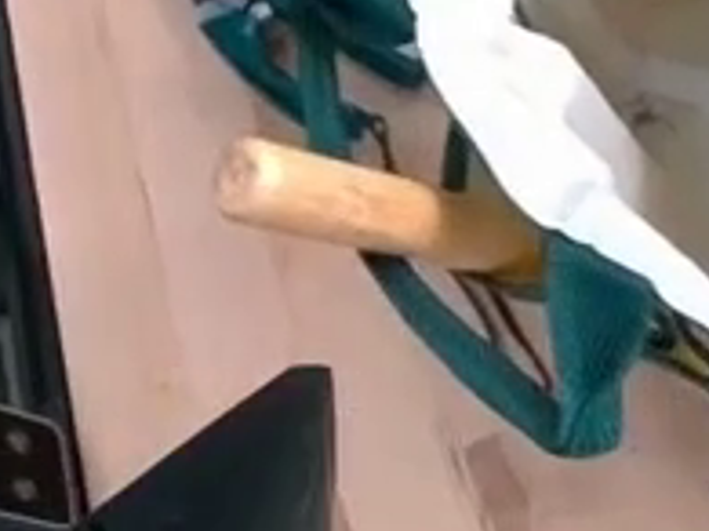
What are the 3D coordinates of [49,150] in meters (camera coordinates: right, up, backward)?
(-0.132, 0.051, -0.524)

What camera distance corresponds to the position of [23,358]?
475 millimetres

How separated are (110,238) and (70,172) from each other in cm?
4.6

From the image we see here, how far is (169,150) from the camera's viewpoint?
48.8 centimetres

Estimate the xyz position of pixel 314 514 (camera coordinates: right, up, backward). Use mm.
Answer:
(-3, -19, -94)

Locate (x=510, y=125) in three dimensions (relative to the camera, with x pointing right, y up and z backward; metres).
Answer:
(0.034, 0.030, -0.249)

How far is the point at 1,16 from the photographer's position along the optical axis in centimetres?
58.0

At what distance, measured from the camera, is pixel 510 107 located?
0.253 meters

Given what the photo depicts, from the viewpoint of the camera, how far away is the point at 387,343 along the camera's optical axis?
0.402 metres

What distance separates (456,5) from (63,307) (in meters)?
0.265

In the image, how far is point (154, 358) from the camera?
1.478ft

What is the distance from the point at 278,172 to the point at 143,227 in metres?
0.264

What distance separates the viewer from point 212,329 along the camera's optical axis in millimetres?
442

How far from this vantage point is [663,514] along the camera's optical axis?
335mm

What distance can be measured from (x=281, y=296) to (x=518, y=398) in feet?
0.708

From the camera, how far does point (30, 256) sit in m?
0.503
